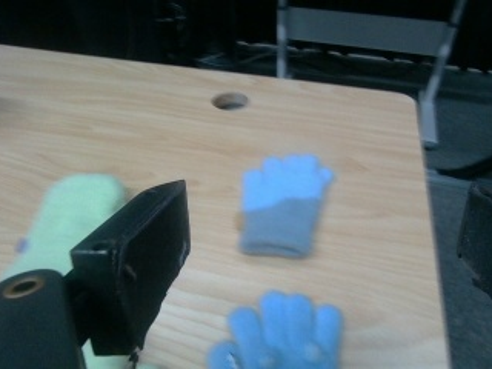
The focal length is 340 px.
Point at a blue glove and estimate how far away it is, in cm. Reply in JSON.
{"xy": [286, 339], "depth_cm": 21.5}
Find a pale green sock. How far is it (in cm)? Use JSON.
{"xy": [83, 200], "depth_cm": 28.1}
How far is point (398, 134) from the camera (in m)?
0.41
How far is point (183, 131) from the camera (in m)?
0.40
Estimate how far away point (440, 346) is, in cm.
22.2
